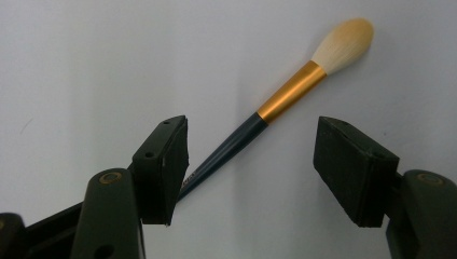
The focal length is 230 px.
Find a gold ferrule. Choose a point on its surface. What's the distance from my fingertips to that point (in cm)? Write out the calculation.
Where the fingertips would meet: pixel (249, 142), depth ≈ 11.2 cm
Gold ferrule: pixel (309, 75), depth ≈ 14.0 cm
Ahead = object depth - fingertip depth = 14.0 - 11.2 = 2.8 cm
Right of the fingertips ≈ 3.9 cm
Down from the fingertips ≈ -3.9 cm
Straight-line distance = √(ahead² + right² + down²) = √(2.8² + 3.9² + (-3.9)²) = 6.2 cm
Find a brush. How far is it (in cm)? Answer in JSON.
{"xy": [346, 42], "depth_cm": 13.1}
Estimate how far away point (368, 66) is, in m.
0.141
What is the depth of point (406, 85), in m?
0.139
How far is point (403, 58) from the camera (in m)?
0.137
